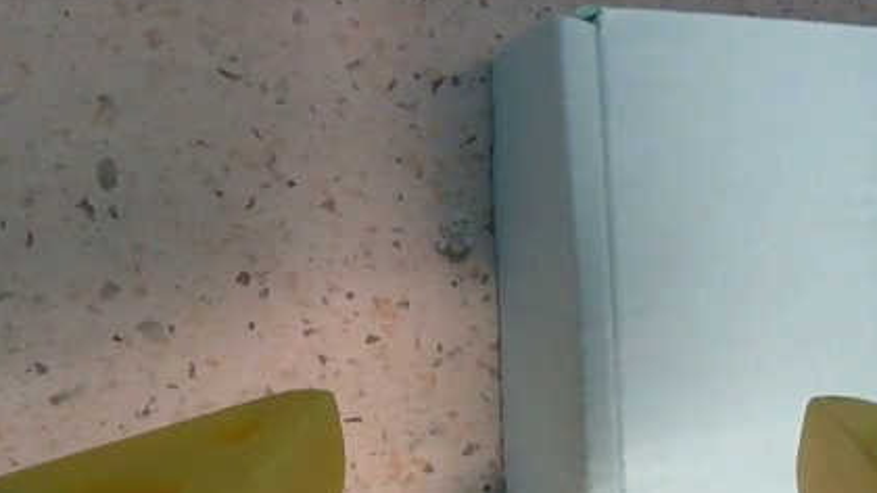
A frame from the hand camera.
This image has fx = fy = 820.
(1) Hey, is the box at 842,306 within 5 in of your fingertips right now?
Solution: Yes
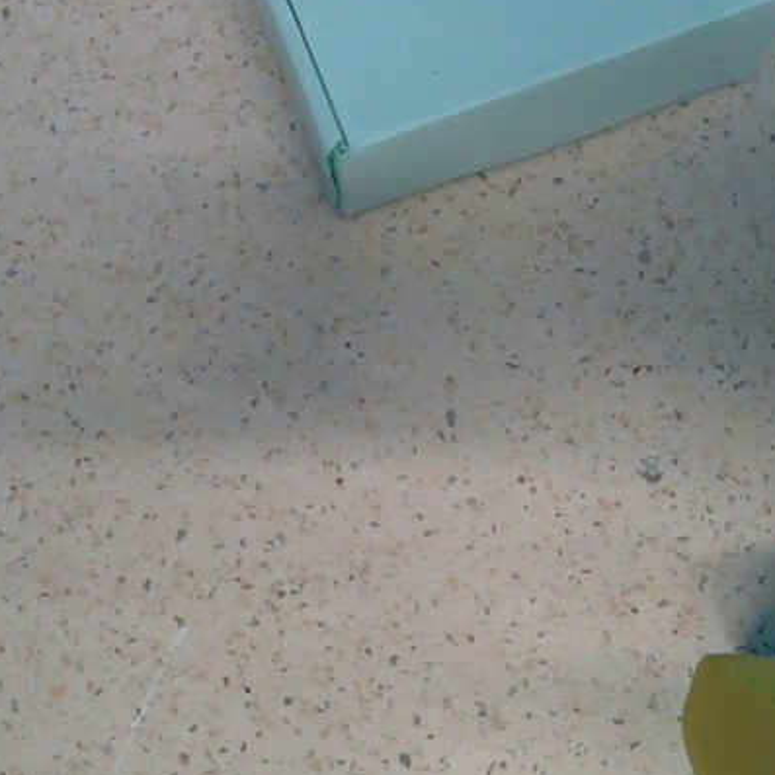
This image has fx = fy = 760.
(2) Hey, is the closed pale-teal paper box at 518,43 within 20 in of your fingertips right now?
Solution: Yes
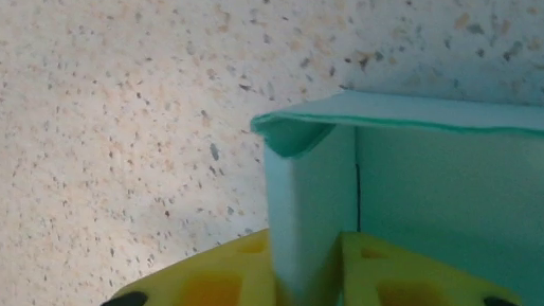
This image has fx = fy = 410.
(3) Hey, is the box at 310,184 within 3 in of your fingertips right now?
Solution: Yes
